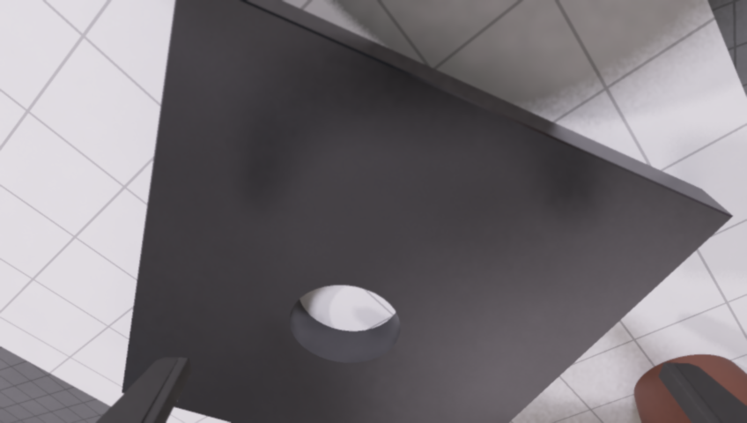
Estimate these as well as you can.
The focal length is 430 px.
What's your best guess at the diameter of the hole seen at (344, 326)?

3.7 cm.

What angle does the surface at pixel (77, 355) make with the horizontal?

0 deg.

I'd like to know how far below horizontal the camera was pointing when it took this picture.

57 deg.

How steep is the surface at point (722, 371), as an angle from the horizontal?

82 deg.

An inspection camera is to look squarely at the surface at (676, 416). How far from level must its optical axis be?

2 deg.

